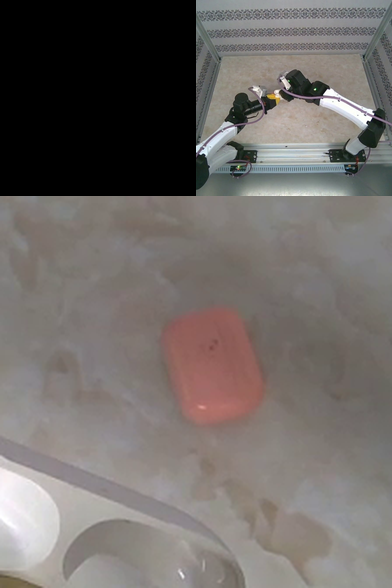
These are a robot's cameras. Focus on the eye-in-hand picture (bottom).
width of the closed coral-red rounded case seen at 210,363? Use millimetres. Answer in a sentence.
The closed coral-red rounded case seen at 210,363 measures 45mm across.
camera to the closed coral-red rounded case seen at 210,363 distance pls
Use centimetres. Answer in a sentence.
From the lens, the closed coral-red rounded case seen at 210,363 is about 34.6cm away.
